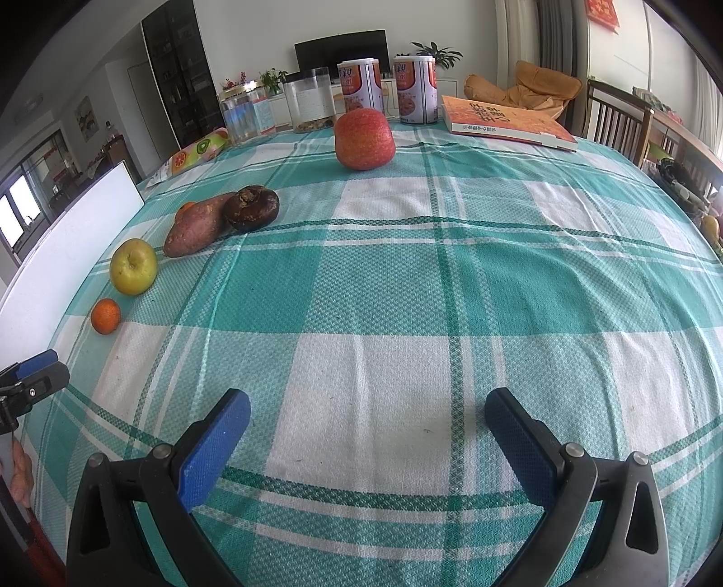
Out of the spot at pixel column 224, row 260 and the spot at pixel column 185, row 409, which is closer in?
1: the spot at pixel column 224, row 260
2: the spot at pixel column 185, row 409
2
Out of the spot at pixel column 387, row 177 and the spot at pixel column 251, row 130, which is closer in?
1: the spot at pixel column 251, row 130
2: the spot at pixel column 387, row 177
2
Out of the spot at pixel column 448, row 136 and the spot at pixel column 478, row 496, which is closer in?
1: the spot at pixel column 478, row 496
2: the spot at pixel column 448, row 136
1
